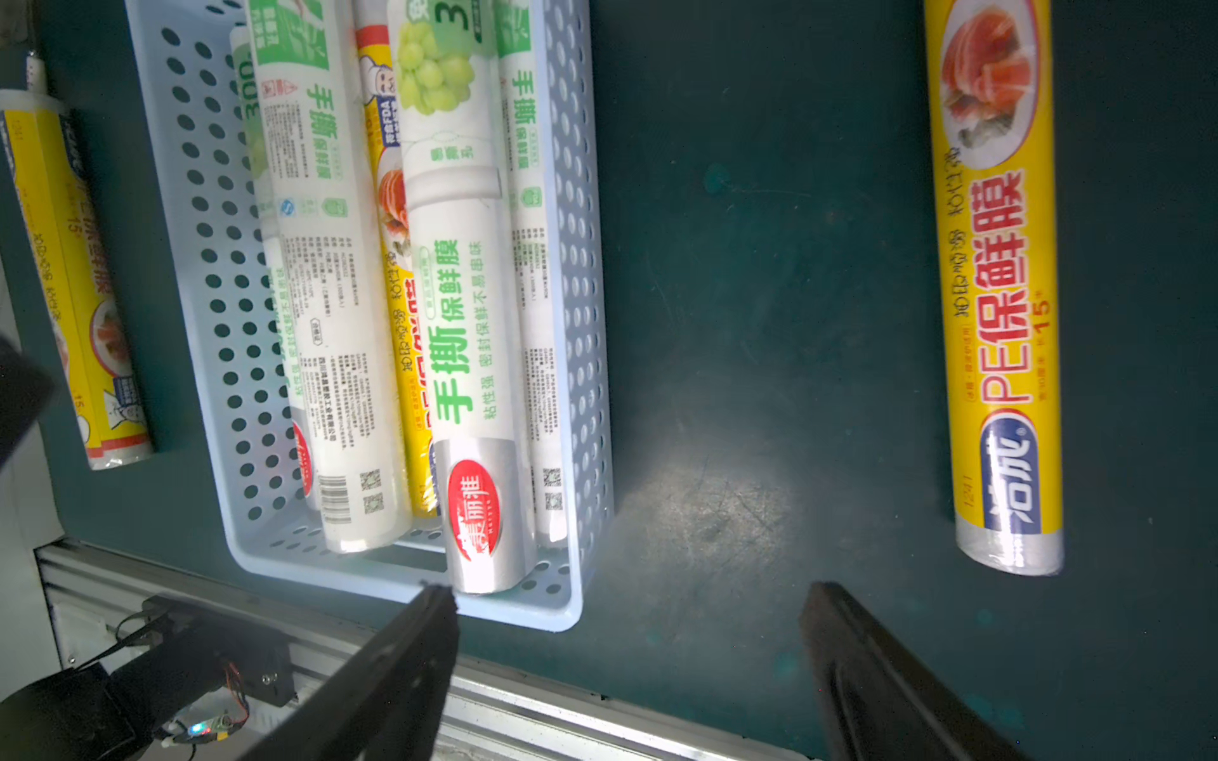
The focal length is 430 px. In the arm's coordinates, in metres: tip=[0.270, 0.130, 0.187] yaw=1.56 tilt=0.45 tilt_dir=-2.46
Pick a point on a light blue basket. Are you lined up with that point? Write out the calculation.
Light blue basket: pixel (179, 30)
Spot straight below the gripper: (715, 425)
Error right in the picture: about -0.309 m
Error up in the picture: about 0.215 m
Picture right, in the arm's axes = (cos(yaw), sin(yaw)) = (cos(1.56), sin(1.56)) = (0.011, 1.000)
Picture up, in the arm's axes = (-sin(yaw), cos(yaw)) = (-1.000, 0.011)
Move = error right * picture right + error up * picture up = -0.309 * (0.011, 1.000) + 0.215 * (-1.000, 0.011) = (-0.218, -0.307) m
Goal = tip + move = (0.270, 0.130) + (-0.218, -0.307) = (0.052, -0.177) m
Distance to move = sqrt((-0.218)^2 + (-0.307)^2) = 0.377 m
Lined up (within 0.02 m)? 0.377 >= 0.02, so no
